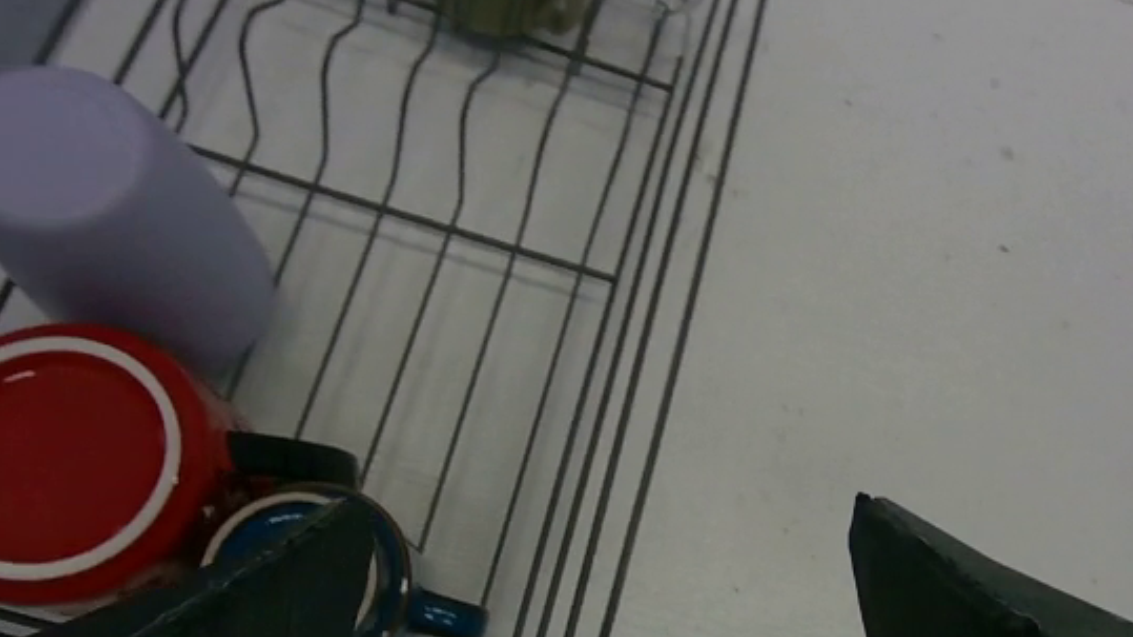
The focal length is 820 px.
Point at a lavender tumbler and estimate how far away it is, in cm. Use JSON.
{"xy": [95, 209], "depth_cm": 22.6}
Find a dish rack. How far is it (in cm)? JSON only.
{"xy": [482, 215], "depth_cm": 38.8}
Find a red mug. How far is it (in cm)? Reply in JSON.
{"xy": [104, 461], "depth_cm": 22.7}
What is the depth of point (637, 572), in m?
0.358
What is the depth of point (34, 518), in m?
0.219
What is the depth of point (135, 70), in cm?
37.3
